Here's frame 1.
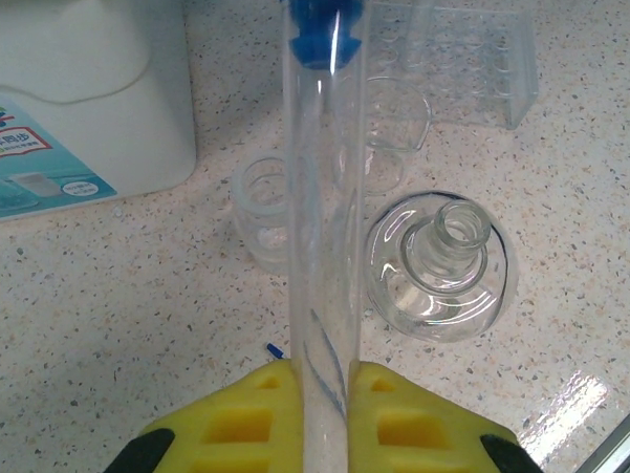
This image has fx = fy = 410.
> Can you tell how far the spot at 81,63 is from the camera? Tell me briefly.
I'd estimate 15.4cm.
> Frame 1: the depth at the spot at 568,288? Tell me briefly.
23.7cm.
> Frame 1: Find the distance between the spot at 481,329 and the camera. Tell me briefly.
Maybe 18.8cm.
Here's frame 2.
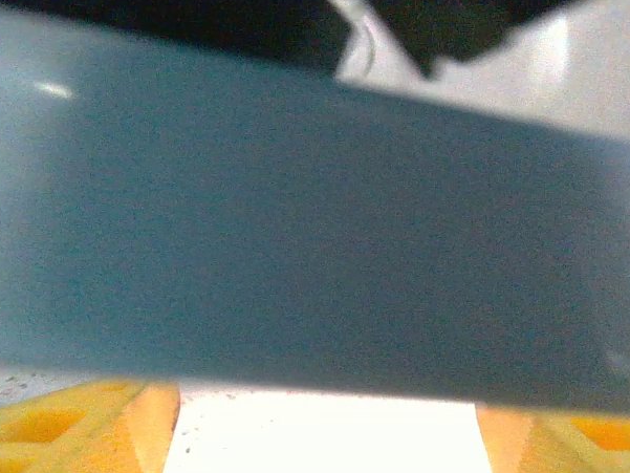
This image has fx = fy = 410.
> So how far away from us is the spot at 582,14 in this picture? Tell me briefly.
About 25.4cm.
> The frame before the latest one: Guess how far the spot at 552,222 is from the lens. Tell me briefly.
The camera is 25.3cm from the spot at 552,222.
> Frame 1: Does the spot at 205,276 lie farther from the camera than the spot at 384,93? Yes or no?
no
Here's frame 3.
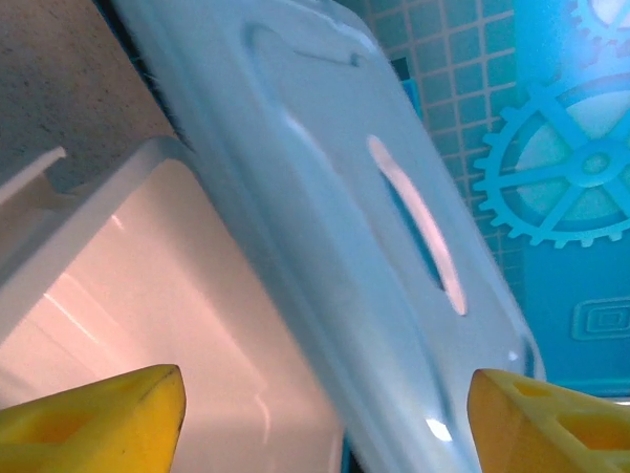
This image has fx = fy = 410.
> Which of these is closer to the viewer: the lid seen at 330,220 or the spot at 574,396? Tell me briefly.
The spot at 574,396 is closer to the camera.
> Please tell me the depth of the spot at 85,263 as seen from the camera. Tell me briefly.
About 29.4cm.
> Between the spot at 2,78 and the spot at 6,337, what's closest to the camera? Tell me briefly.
Should be the spot at 6,337.
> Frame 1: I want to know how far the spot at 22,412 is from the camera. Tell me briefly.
It's 22.3cm away.
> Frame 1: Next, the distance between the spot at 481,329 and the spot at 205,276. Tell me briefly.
Roughly 15.7cm.
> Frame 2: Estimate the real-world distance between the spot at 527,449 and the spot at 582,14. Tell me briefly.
Looks like 28.7cm.
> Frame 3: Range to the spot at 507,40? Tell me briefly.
Estimated at 41.9cm.
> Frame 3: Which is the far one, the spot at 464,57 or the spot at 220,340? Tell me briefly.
The spot at 464,57 is the more distant one.
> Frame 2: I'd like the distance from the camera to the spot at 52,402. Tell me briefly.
Close to 7.2cm.
